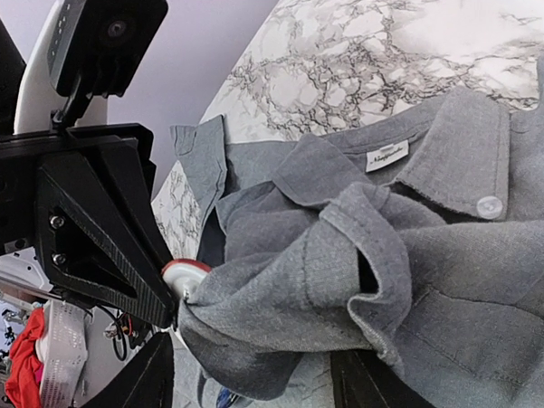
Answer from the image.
**With respect to the collar, does a rightward slide of the gripper in the camera image move it toward it or away from it?
1. toward it 2. away from it**
1

**To fix the centring error on the collar, should the camera be rotated left or right?
1. left 2. right**
2

